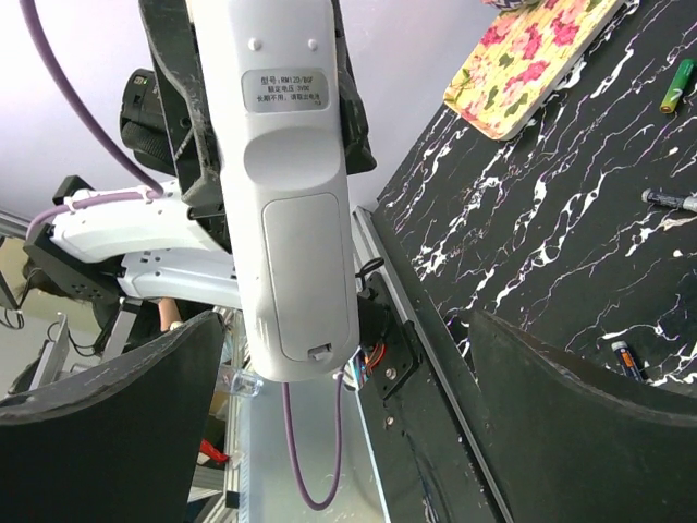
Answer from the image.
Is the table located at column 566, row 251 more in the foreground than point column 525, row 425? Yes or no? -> No.
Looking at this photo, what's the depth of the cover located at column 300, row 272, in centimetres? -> 15.0cm.
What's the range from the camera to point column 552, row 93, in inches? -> 18.8in.
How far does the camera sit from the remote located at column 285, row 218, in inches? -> 5.6in.
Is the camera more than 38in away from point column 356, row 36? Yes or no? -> No.
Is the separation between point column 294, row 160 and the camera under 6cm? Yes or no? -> No.
